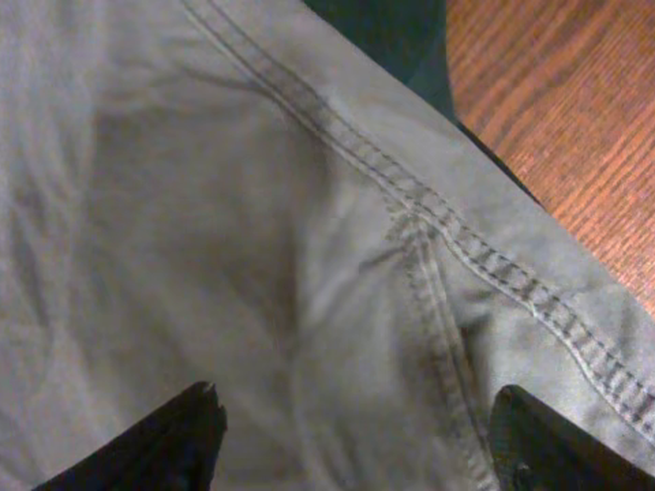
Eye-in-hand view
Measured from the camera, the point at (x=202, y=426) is 8.8 centimetres away.
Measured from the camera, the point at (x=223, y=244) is 14.9 centimetres away.
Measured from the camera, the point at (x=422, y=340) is 11.9 centimetres away.
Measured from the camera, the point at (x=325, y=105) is 13.6 centimetres away.
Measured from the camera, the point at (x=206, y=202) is 15.1 centimetres away.
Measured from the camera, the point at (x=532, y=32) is 14.7 centimetres away.
